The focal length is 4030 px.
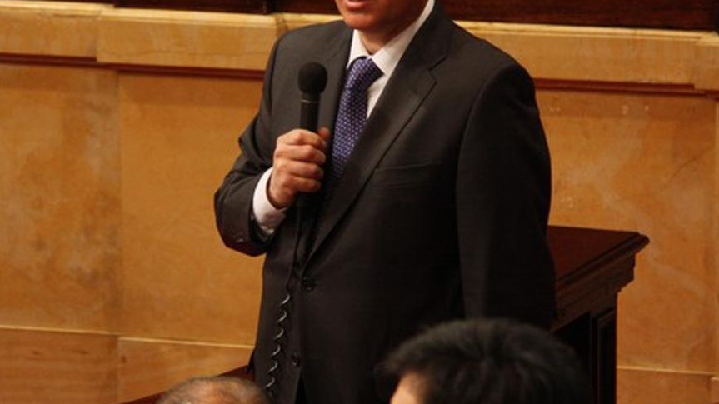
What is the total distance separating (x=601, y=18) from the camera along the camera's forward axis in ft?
36.6

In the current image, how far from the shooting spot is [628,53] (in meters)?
11.0

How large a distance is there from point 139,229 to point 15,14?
73cm

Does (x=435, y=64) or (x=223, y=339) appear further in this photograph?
(x=223, y=339)

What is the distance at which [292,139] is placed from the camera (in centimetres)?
655

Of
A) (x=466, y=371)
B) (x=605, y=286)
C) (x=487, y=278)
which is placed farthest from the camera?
(x=605, y=286)

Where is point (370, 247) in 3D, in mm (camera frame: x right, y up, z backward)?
(18, -75, -6634)

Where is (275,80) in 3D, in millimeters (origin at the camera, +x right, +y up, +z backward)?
(-148, 215, -7111)

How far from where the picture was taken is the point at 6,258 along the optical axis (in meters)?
12.3

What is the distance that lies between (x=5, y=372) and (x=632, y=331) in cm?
209

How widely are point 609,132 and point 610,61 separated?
0.75 feet

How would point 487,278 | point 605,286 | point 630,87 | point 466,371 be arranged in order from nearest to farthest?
point 466,371 → point 487,278 → point 605,286 → point 630,87

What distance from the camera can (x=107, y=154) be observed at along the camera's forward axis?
1199 centimetres

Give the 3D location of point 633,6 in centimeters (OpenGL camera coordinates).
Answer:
(75, 54, -1110)

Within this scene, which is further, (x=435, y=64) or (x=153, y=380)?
(x=153, y=380)

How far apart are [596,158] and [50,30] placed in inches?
68.2

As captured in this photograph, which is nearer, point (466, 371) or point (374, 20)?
point (466, 371)

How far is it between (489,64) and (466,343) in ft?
7.78

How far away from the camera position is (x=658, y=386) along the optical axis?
446 inches

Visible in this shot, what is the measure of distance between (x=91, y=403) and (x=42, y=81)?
100 cm

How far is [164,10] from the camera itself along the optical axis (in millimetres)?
11640

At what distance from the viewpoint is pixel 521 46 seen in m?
11.2

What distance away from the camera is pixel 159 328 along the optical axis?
12.0 metres
